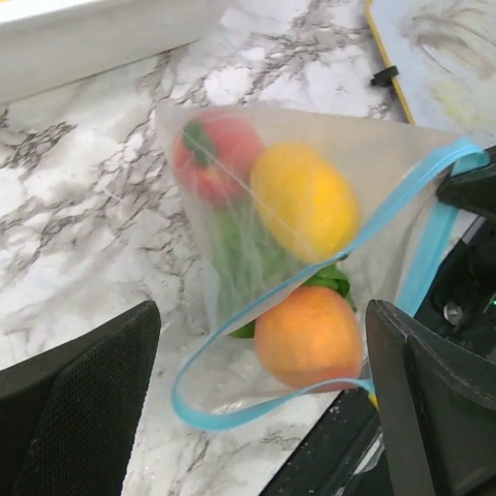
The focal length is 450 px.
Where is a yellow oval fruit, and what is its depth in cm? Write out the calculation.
Pixel: (306, 196)
Endpoints: (271, 232), (334, 168)
Apparent size = √((334 - 271)² + (232 - 168)²) = 90 px
Real size ≈ 5.4 cm
Distance = focal length · real size / apparent size = 450 · 5.4 / 90 = 27.0 cm
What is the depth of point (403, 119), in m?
0.61
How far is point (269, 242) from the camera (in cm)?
28.1
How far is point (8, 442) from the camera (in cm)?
6.4
